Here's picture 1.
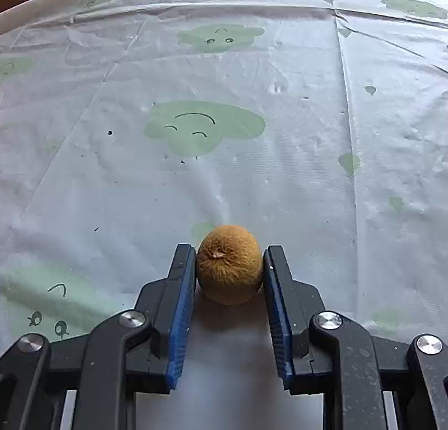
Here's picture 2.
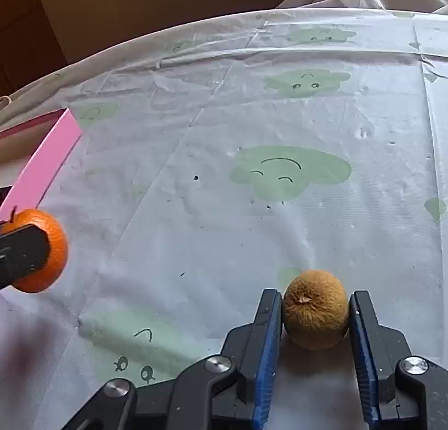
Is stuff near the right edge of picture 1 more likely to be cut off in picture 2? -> Yes.
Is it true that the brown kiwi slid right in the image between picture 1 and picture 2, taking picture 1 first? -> Yes.
